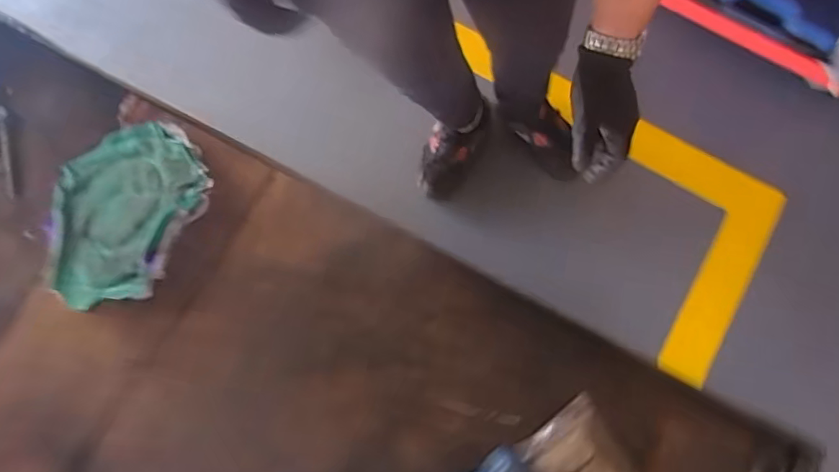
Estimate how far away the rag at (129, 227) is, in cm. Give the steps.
Opposite edges: (130, 124), (129, 300)
Actual size ≈ 14.7 cm
Size in the image = sqrt((130 - 129)^2 + (300 - 124)^2) = 176 px
Focal length ≈ 540 px
Distance from the camera = focal length * actual size / size in the image = 540 * 14.7 / 176 = 45.1 cm
